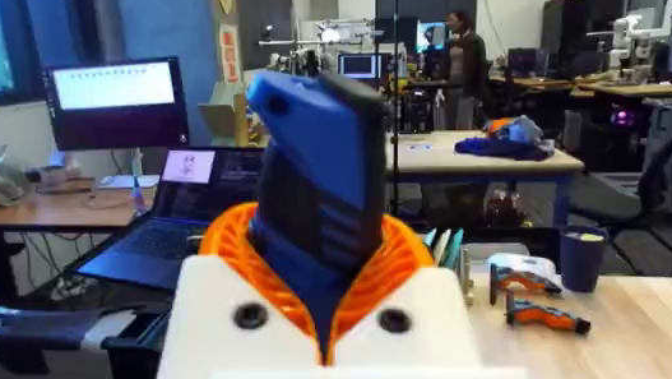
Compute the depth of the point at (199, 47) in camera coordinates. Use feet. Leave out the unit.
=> 10.4
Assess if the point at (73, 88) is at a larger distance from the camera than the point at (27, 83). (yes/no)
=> No
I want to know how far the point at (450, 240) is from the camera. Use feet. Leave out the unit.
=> 2.7
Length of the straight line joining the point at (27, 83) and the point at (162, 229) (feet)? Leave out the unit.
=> 7.4
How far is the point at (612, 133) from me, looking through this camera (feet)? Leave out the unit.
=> 14.9
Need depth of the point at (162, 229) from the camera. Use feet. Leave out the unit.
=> 3.7
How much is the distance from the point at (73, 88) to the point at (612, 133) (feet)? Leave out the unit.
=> 15.0
